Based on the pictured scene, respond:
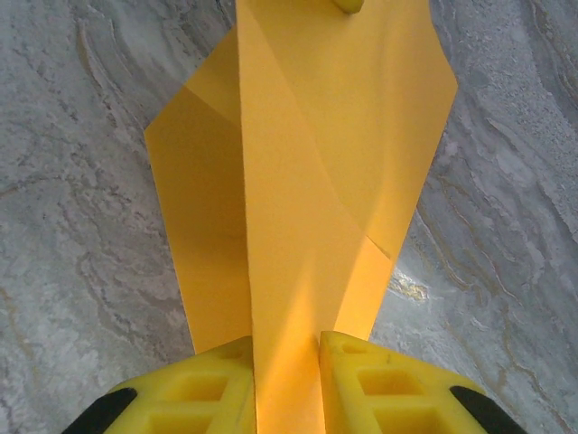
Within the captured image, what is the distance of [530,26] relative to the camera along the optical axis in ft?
0.694

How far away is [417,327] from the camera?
5.02 inches

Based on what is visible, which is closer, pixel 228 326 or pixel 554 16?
pixel 228 326

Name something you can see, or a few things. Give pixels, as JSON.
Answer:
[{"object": "paper", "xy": [307, 181]}]

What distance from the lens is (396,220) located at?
0.132 meters

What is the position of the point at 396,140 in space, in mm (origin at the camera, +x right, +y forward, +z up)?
(39, 129, 28)

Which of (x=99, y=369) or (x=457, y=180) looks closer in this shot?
(x=99, y=369)

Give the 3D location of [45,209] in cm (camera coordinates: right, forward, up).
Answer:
(-7.1, 10.1, 0.2)

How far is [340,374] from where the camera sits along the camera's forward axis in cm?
6.9

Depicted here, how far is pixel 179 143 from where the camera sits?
11.7 centimetres

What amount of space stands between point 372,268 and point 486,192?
0.077 meters

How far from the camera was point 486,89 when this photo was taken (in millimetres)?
180

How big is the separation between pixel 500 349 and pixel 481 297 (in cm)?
2.1

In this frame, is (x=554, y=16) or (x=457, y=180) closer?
(x=457, y=180)

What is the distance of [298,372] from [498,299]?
102mm

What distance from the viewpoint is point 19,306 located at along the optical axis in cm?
9.3

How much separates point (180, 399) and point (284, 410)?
25 mm

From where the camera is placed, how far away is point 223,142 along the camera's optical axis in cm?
12.0
